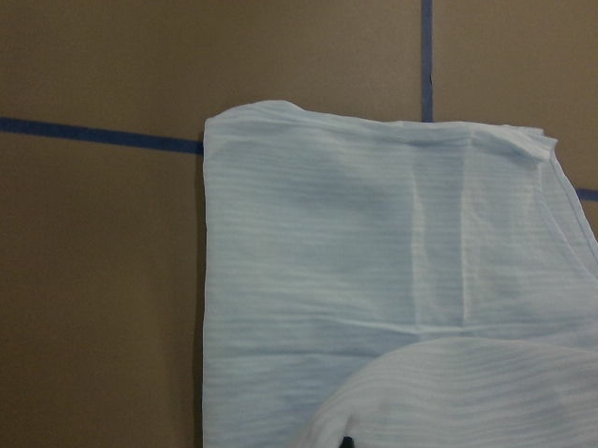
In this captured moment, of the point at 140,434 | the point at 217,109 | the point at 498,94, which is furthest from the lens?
the point at 498,94

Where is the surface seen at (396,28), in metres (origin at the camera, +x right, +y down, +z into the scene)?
(0.082, -0.163, 0.368)

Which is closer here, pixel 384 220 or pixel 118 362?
pixel 118 362

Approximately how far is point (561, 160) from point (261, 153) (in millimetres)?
262

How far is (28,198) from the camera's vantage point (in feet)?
0.964

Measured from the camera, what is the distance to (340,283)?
12.47 inches

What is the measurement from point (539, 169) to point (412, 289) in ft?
0.509

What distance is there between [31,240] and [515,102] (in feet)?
1.288

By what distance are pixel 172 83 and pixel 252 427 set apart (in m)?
0.249

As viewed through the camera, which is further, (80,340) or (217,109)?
(217,109)

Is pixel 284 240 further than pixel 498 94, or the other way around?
pixel 498 94

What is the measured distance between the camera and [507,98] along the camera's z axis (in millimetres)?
378

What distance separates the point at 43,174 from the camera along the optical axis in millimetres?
298

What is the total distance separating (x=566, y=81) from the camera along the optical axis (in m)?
0.394

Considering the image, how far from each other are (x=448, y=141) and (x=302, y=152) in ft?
0.395

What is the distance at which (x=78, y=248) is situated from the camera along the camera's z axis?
0.295 meters

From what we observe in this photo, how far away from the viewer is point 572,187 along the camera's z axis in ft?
1.214

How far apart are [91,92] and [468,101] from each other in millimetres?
296

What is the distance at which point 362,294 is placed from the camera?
0.318 metres

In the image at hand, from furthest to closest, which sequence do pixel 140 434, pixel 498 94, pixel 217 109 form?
pixel 498 94, pixel 217 109, pixel 140 434

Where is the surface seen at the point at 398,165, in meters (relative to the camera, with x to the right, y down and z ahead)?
(0.076, -0.045, 0.336)

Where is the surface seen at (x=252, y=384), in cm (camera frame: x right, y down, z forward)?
(-3.1, 10.7, 29.3)

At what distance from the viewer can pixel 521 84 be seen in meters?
0.384
